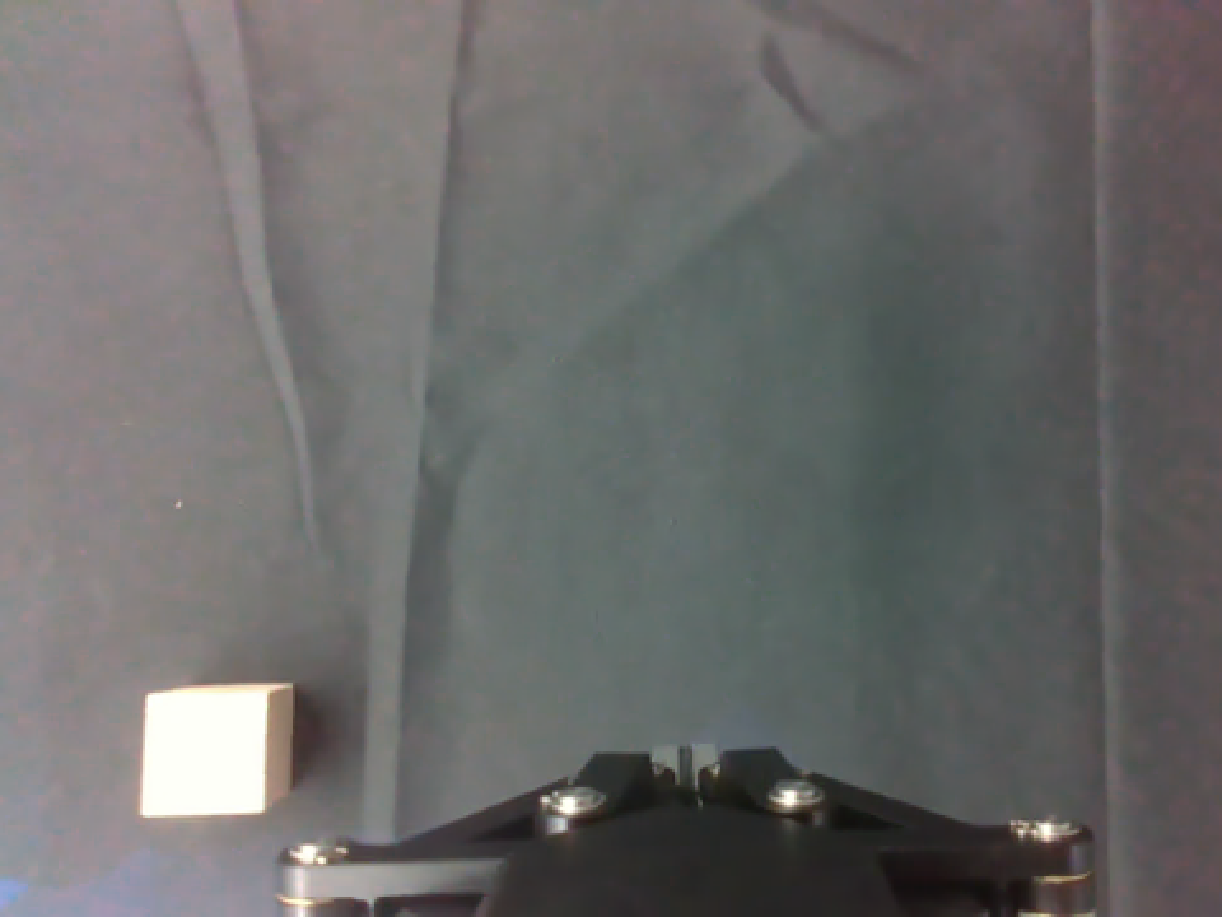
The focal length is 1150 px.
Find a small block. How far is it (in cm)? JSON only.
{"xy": [217, 765], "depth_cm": 28.9}
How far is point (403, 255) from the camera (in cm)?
33.7
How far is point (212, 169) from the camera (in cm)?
33.5
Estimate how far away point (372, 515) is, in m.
0.328
